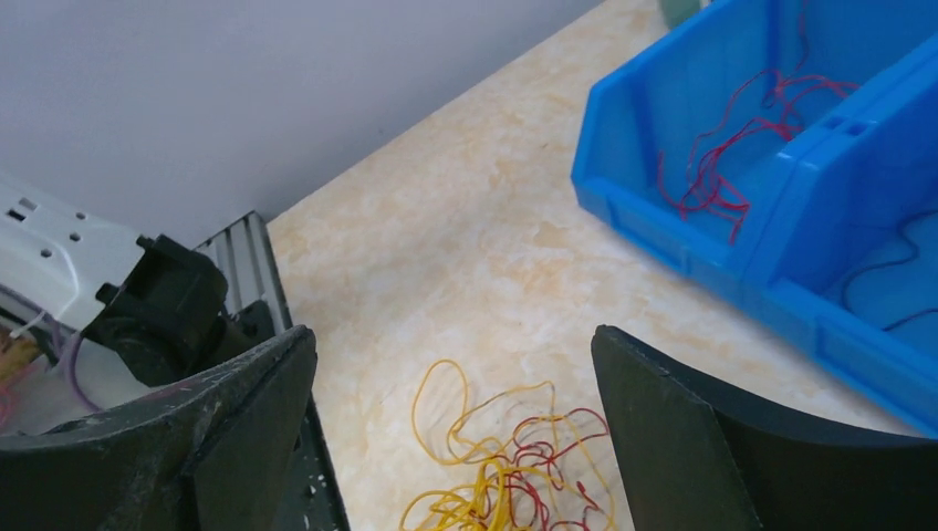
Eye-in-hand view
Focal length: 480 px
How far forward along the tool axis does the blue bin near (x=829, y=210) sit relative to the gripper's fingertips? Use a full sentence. For the fingertips to be even with the blue bin near (x=829, y=210), the arm must advance 94 mm.
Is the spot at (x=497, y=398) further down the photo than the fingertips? Yes.
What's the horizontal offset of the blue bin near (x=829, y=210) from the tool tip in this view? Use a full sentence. The arm's lateral step to align the jaws with the blue bin near (x=829, y=210) is 184 mm to the right.
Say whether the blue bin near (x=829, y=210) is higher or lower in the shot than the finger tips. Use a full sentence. The blue bin near (x=829, y=210) is higher in the shot.
